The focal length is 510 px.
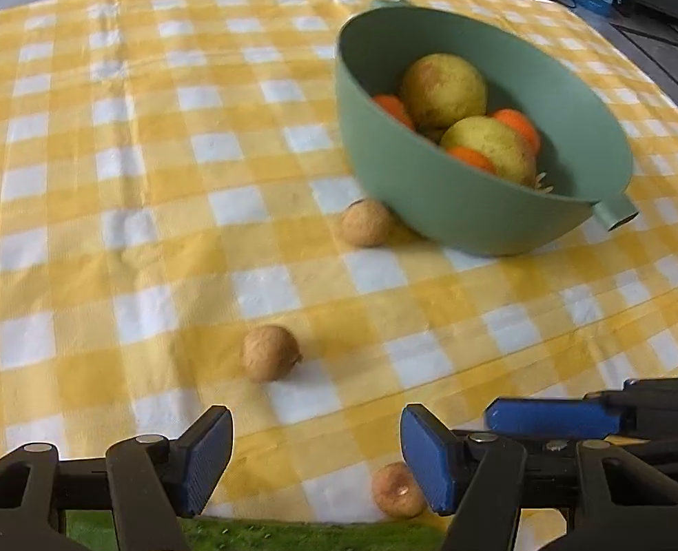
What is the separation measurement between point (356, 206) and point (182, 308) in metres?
0.11

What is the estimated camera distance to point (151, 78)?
1.140 ft

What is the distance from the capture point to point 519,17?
59.5cm

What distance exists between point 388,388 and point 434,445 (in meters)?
0.13

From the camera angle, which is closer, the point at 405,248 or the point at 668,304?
the point at 405,248

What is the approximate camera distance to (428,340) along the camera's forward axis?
264 millimetres

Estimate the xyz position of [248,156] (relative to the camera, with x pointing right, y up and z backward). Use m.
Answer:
(-0.057, 0.076, -0.316)

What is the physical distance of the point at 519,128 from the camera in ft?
1.09

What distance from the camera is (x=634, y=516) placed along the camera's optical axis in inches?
2.52

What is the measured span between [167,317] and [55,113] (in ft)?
0.62

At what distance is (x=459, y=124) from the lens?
0.31 m

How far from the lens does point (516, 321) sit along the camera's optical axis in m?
0.28

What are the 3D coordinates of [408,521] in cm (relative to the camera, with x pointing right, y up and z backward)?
(3.0, -10.2, -19.6)

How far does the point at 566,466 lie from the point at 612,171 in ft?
0.84

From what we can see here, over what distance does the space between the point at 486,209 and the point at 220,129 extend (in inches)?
7.24

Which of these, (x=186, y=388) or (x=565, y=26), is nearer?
(x=186, y=388)

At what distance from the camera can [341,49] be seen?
0.27 metres

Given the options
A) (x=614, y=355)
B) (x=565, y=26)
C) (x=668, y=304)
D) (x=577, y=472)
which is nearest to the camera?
(x=577, y=472)

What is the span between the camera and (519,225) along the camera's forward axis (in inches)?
9.88

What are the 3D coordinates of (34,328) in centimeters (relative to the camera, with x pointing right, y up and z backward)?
(-14.7, -2.5, -21.7)

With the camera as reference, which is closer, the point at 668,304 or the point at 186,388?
the point at 186,388

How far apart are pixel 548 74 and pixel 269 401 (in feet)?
1.00

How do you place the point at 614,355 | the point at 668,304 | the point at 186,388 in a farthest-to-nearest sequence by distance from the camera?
the point at 668,304, the point at 614,355, the point at 186,388
